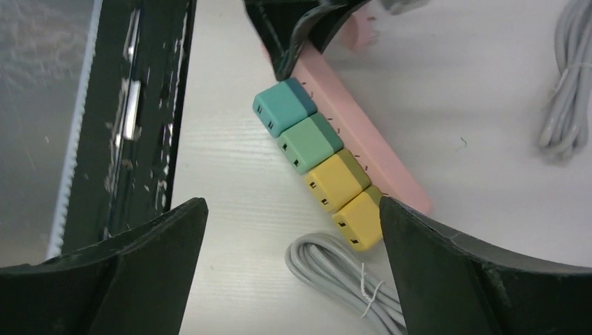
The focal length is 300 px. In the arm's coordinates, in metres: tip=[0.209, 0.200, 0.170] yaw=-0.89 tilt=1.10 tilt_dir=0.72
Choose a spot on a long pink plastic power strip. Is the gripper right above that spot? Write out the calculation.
Long pink plastic power strip: pixel (391, 178)
Where the gripper would land: (305, 218)
Offset right in the image: about 0.076 m
Offset up in the image: about 0.031 m
Image right, in the arm's axes = (cos(yaw), sin(yaw)) = (cos(-0.89), sin(-0.89)) = (0.629, -0.777)
Image up, in the arm's axes = (-sin(yaw), cos(yaw)) = (0.777, 0.629)
Move = offset right * image right + offset up * image up = 0.076 * (0.629, -0.777) + 0.031 * (0.777, 0.629) = (0.072, -0.040) m
Goal = tip + move = (0.209, 0.200) + (0.072, -0.040) = (0.281, 0.160) m
Distance to move = sqrt(0.072^2 + (-0.040)^2) = 0.082 m
Lined up (within 0.02 m)? 0.082 >= 0.02, so no
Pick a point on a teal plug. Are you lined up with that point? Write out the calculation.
Teal plug: pixel (284, 106)
Where the gripper would land: (305, 218)
Offset right in the image: about -0.015 m
Offset up in the image: about 0.097 m
Image right, in the arm's axes = (cos(yaw), sin(yaw)) = (cos(-0.89), sin(-0.89)) = (0.629, -0.777)
Image up, in the arm's axes = (-sin(yaw), cos(yaw)) = (0.777, 0.629)
Move = offset right * image right + offset up * image up = -0.015 * (0.629, -0.777) + 0.097 * (0.777, 0.629) = (0.066, 0.073) m
Goal = tip + move = (0.209, 0.200) + (0.066, 0.073) = (0.275, 0.273) m
Distance to move = sqrt(0.066^2 + 0.073^2) = 0.098 m
Lined up (within 0.02 m)? 0.098 >= 0.02, so no
